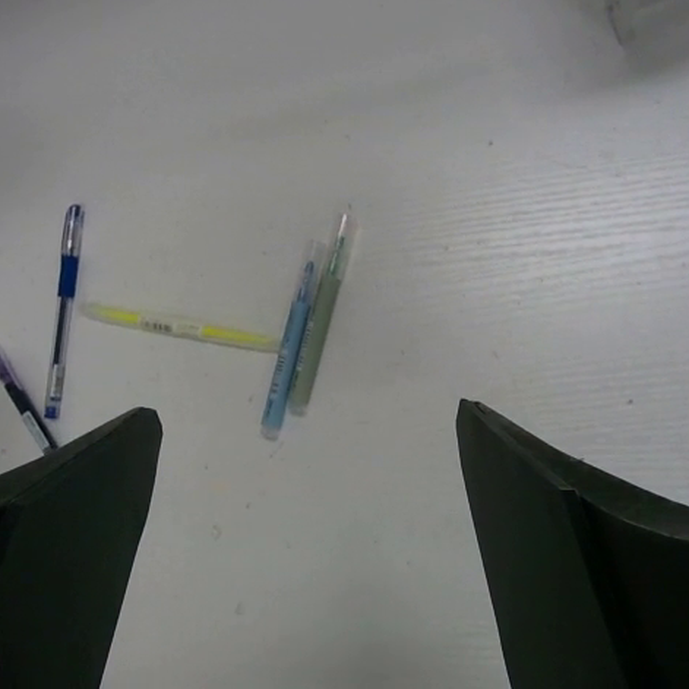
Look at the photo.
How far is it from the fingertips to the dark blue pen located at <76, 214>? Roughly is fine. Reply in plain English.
The dark blue pen located at <76, 214> sits 326 mm from the gripper's fingertips.
